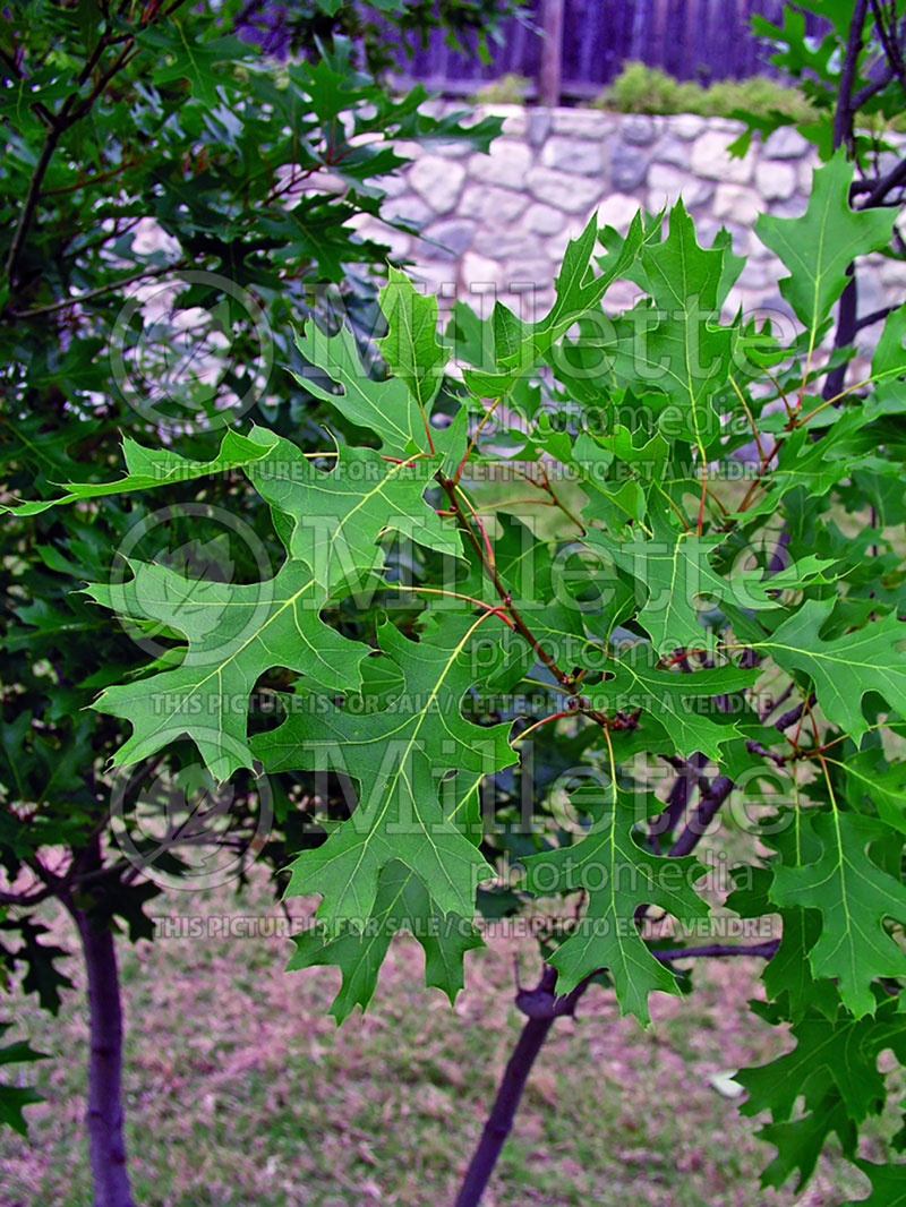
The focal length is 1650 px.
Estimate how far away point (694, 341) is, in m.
0.75
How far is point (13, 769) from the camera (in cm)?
85.5
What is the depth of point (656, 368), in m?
0.75
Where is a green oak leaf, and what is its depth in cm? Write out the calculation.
Position in the image: (395, 775)
Endpoints: (357, 917), (444, 614)
Span in pixels = sqrt((444 - 357)**2 + (917 - 614)**2) = 315 px
True span ~ 14.0 cm
Distance = focal length * true span / span in pixels = 1650 * 14.0 / 315 = 73.3 cm
